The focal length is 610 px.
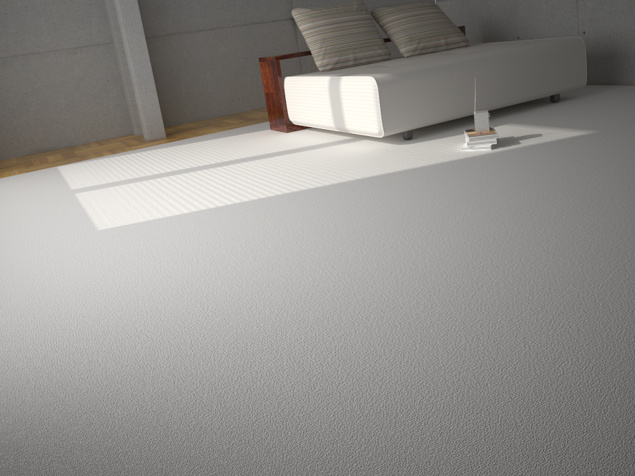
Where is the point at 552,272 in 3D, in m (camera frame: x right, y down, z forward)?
(0.78, 0.11, 2.03)

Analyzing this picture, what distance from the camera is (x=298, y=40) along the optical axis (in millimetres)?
8024

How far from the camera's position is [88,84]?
6.98 metres

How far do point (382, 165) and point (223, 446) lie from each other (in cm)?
265

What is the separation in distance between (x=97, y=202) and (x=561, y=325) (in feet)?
10.5

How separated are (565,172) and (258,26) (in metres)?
5.61

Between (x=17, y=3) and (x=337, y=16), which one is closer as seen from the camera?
(x=337, y=16)

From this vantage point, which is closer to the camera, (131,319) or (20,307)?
(131,319)

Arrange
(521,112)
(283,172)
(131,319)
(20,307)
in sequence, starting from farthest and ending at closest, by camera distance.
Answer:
1. (521,112)
2. (283,172)
3. (20,307)
4. (131,319)

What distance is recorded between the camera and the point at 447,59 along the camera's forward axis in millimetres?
4714

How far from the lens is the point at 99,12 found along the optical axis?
685cm

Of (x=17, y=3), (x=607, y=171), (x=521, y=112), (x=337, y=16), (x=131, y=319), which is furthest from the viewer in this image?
(x=17, y=3)

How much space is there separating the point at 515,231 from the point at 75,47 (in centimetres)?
606

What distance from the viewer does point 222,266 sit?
2.54m

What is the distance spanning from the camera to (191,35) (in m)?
7.37

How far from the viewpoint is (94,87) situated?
702cm

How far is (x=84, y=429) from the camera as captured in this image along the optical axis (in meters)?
1.59

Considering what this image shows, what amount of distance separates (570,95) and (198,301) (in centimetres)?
443

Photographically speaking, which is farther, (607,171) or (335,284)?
(607,171)

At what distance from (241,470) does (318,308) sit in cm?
75

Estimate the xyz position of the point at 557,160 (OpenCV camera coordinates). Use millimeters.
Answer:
(1340, -432, 3343)

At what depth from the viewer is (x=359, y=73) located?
466 cm

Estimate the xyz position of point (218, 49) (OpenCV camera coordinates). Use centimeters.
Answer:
(-126, -239, 757)
